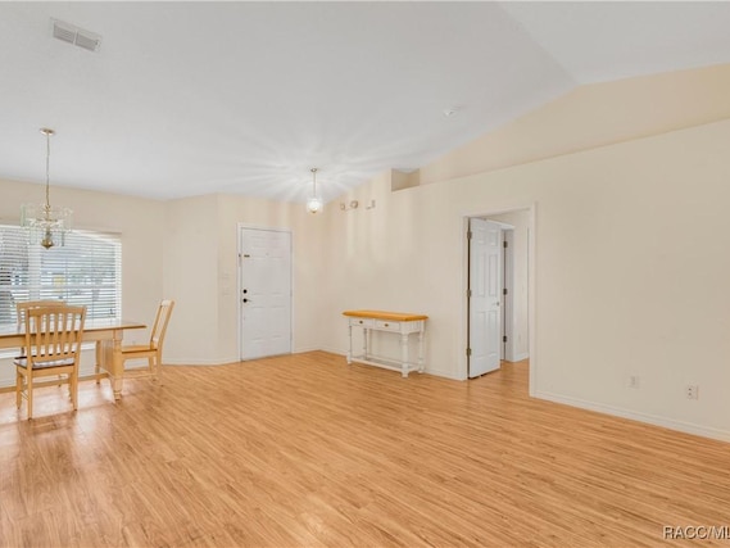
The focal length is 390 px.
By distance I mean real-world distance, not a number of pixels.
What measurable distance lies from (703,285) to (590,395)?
138 centimetres

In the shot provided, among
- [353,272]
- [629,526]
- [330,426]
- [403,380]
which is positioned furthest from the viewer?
[353,272]

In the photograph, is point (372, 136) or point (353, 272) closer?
point (372, 136)

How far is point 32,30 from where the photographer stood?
2.33m

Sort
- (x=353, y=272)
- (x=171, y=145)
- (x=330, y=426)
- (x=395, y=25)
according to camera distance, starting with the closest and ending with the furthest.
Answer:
(x=395, y=25)
(x=330, y=426)
(x=171, y=145)
(x=353, y=272)

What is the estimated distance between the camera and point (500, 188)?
183 inches

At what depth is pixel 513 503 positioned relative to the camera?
2286mm

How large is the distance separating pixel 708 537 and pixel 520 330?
14.2ft

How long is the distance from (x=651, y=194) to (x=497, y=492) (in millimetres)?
2957

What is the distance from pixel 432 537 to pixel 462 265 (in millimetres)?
3467

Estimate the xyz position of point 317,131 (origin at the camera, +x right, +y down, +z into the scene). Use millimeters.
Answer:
(-524, -1552, 4234)

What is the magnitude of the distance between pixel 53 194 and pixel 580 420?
6.69 metres

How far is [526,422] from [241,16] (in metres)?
3.91

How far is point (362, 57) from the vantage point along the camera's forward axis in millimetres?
3131

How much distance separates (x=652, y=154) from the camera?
11.8 ft

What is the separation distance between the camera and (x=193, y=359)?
19.0 ft

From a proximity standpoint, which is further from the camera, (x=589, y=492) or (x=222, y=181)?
(x=222, y=181)

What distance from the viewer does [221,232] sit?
5.77 metres

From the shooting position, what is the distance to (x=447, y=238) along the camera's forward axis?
203 inches

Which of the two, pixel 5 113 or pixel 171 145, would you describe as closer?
pixel 5 113

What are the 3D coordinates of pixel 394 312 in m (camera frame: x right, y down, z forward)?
(0.43, 0.57, 5.78)

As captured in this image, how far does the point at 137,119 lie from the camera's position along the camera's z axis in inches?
138

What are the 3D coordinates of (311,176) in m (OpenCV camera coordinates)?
(-0.78, -1.40, 5.57)
